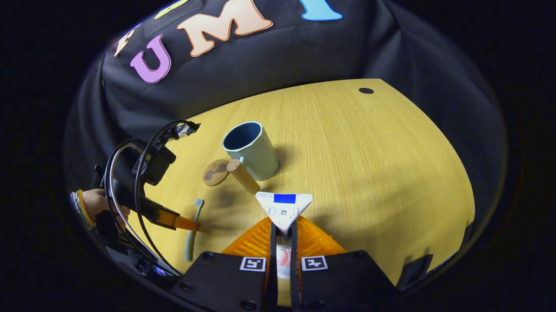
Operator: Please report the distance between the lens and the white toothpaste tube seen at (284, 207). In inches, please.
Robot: 5.1
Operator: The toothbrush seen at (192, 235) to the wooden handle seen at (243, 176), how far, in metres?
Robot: 0.210
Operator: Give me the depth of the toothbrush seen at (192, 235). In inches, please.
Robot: 9.1
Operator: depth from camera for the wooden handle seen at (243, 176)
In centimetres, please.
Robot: 20.5
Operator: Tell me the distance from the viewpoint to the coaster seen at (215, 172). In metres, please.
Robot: 0.332
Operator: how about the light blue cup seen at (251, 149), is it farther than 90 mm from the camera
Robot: yes
